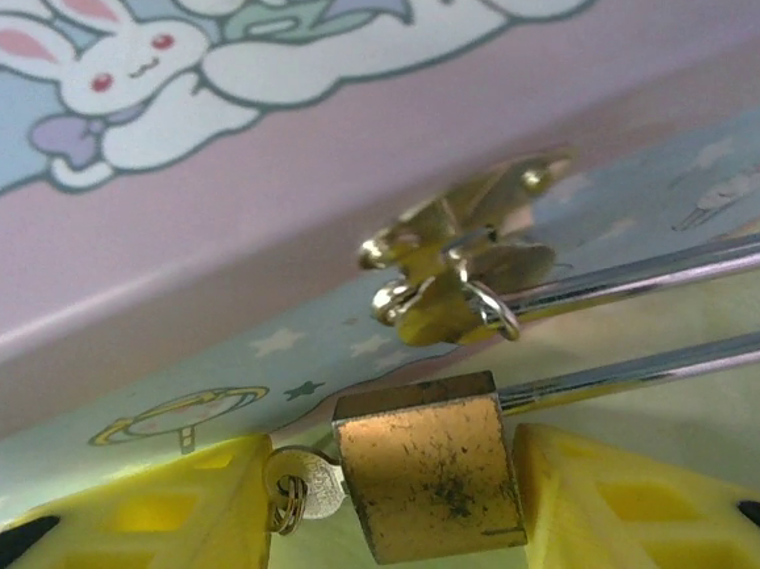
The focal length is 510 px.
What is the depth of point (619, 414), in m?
0.097
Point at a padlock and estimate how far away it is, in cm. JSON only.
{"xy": [425, 480], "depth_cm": 7.9}
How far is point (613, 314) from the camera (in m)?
0.105
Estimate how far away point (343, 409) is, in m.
0.080
